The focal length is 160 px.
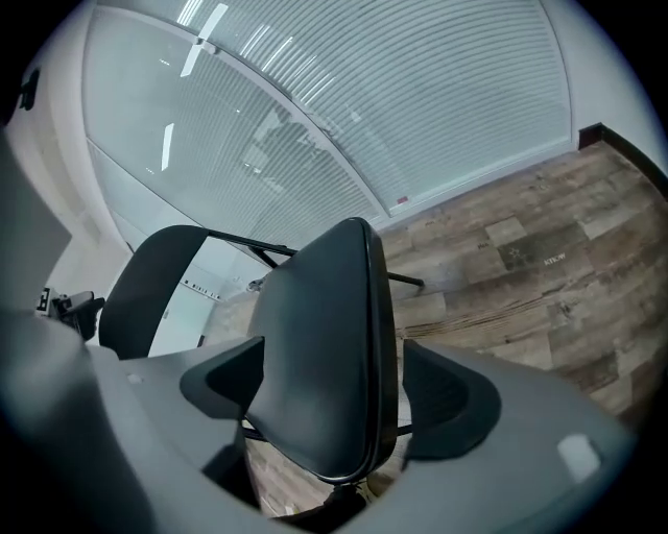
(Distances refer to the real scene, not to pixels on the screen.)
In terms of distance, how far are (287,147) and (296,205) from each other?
0.321 meters

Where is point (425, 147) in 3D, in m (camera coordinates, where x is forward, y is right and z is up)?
(0.484, 0.366, 0.462)

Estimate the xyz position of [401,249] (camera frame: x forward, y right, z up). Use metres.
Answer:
(0.685, 0.314, 0.067)

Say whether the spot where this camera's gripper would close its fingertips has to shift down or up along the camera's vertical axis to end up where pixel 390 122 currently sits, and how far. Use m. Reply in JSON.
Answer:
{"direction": "up", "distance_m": 0.571}

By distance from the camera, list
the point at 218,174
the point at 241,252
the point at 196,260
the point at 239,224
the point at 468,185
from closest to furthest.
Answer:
the point at 468,185 → the point at 218,174 → the point at 239,224 → the point at 241,252 → the point at 196,260

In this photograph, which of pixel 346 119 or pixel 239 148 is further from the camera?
pixel 239 148

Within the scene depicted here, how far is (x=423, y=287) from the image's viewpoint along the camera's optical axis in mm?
529

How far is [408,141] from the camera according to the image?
48.3cm

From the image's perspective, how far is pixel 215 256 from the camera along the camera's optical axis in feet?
4.684

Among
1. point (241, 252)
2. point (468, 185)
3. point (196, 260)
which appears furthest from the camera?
point (196, 260)

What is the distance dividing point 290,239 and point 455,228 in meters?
0.966

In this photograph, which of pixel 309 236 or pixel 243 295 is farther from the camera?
pixel 243 295

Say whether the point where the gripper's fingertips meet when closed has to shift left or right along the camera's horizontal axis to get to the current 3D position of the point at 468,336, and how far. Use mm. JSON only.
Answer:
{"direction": "right", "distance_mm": 401}

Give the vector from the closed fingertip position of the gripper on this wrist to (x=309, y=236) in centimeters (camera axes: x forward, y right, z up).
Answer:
(93.3, -14.8, 24.3)

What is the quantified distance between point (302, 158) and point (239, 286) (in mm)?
1983

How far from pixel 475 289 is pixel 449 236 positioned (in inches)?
9.54

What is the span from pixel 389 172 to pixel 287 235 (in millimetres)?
740

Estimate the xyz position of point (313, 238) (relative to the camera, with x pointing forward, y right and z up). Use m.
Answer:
(1.052, -0.128, 0.177)

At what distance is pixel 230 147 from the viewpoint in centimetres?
56.9

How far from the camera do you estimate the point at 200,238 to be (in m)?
0.371

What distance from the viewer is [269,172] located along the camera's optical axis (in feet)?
2.245

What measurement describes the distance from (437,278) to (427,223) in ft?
0.940

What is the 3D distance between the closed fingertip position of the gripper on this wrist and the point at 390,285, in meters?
0.581

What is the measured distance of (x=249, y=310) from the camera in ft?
5.365

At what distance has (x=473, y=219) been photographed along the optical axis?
1.621 ft

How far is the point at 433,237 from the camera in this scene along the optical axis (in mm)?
594
